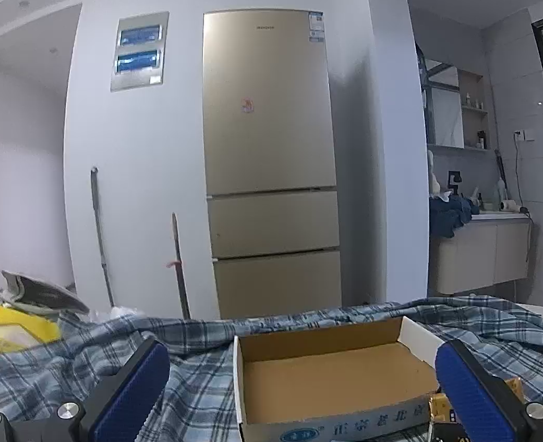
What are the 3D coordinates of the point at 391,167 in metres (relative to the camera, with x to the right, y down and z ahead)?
(0.546, -0.253, 1.384)

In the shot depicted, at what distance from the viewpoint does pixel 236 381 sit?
27.9cm

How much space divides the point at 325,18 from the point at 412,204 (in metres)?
1.32

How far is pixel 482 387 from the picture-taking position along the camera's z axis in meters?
0.07

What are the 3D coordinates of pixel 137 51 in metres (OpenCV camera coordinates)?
(-0.822, -1.021, 1.618)

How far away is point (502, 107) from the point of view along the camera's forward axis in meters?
1.80

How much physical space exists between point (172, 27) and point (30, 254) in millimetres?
2330

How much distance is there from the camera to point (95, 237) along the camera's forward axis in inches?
65.84

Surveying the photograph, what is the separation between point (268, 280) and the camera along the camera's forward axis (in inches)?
50.64

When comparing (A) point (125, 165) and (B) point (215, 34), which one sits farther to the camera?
(A) point (125, 165)

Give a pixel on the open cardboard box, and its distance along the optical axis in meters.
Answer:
[330, 372], 0.357 meters

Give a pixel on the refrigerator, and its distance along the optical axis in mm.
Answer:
[270, 158], 1255 mm

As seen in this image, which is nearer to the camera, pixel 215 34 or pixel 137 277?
pixel 215 34

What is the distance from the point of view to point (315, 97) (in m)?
1.26

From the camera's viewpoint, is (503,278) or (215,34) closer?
(215,34)

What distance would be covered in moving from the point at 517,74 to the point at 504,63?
16.2 centimetres

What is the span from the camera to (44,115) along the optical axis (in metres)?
2.64

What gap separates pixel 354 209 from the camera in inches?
69.86

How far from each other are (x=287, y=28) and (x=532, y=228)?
1929mm

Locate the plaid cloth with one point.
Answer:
(17, 382)
